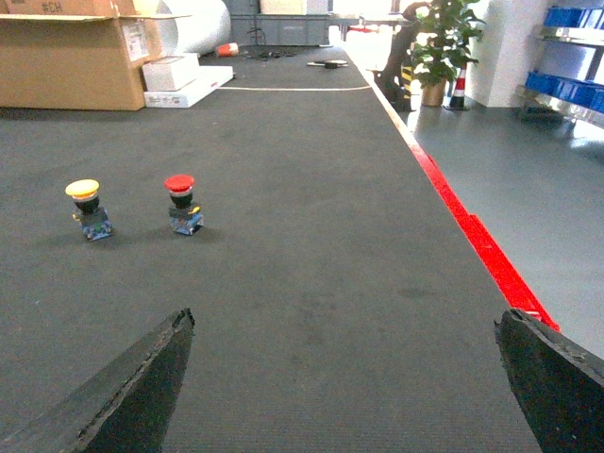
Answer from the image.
- Can you tell if the surface at (x=259, y=216) is closer to the camera than the surface at (x=133, y=253)? (Y/N)
- N
- I need to know which is nearer the camera, the surface at (x=197, y=102) or the surface at (x=125, y=308).
- The surface at (x=125, y=308)
- I want to know how far the surface at (x=140, y=56) is from the camera. In metres, please.
- 1.130 m
- In this image, is the surface at (x=406, y=154) over 2 m away from the camera? (Y/N)
- N
- Distance, the surface at (x=140, y=56) to the surface at (x=197, y=102) in metres?
- 0.207 m
- Guess how far the surface at (x=154, y=111) is from the lens. In metres, please.
- 1.130 m
- Tell me the distance between the surface at (x=154, y=111) and the surface at (x=406, y=154). In metres, please.
- 0.760 m
